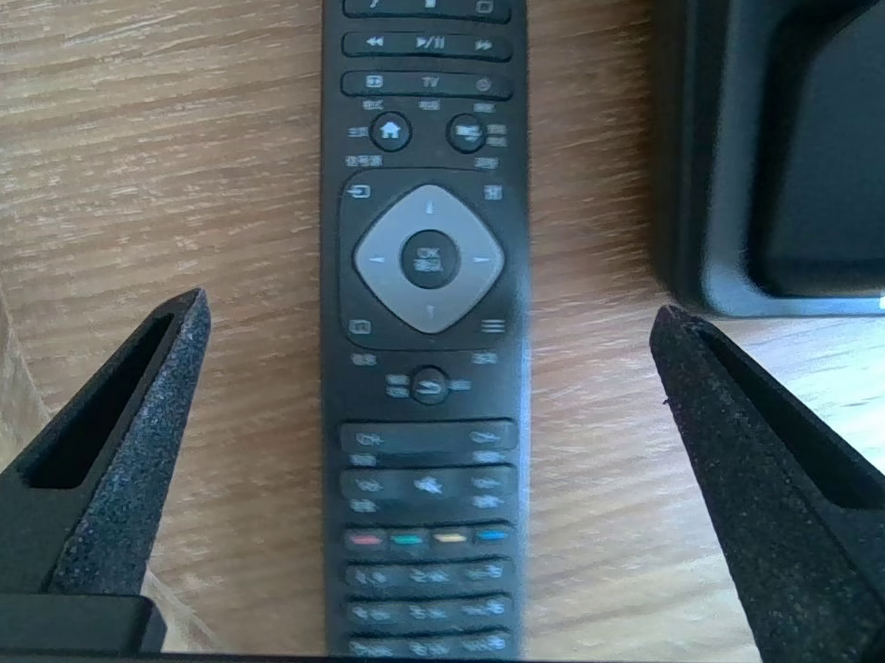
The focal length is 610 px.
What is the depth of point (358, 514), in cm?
15.0
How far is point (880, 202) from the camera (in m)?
0.12
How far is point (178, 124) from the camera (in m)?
0.17
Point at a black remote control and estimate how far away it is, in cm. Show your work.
Pixel: (423, 48)
Edge pixels: (322, 326), (526, 324)
Span in the image = √((526 − 322)² + (326 − 324)²) = 204 px
Real span ≈ 5.0 cm
Distance from the camera = focal length × real span ÷ span in the image = 610 × 5.0 ÷ 204 = 15.0 cm
